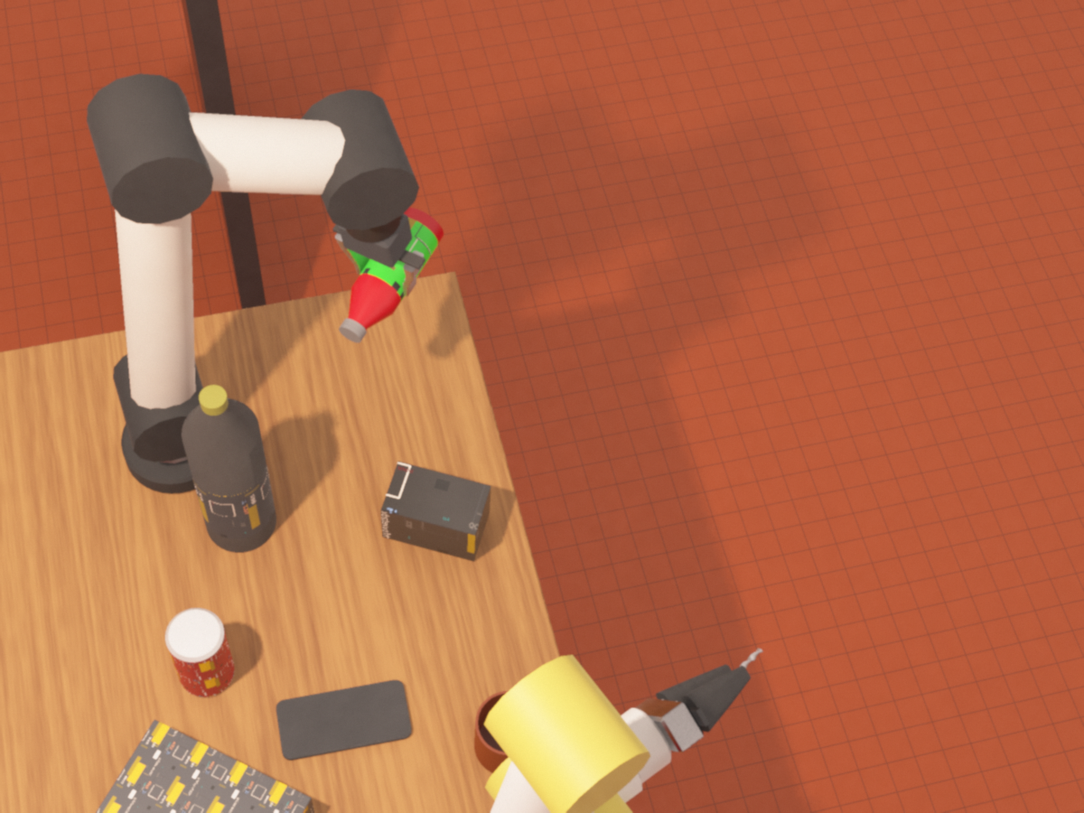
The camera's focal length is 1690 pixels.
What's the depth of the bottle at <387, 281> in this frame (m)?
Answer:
2.0 metres
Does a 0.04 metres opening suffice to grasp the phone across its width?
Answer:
nope
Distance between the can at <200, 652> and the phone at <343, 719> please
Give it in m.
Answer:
0.2 metres
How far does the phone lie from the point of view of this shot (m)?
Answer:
2.0 metres
